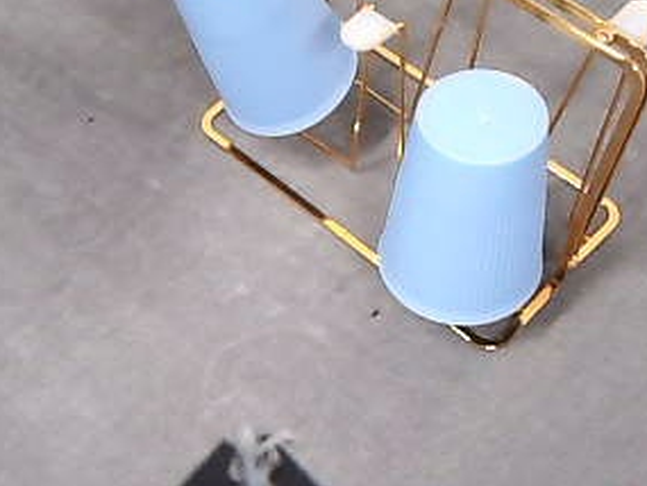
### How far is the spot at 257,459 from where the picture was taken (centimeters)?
12.0 centimeters

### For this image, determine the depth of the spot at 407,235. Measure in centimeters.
47.3 centimeters

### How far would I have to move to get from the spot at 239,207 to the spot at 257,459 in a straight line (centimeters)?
47.0 centimeters

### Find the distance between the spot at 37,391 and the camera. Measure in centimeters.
51.5 centimeters

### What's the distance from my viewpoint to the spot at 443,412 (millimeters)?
523 millimeters

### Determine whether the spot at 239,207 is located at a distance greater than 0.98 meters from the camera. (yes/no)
no

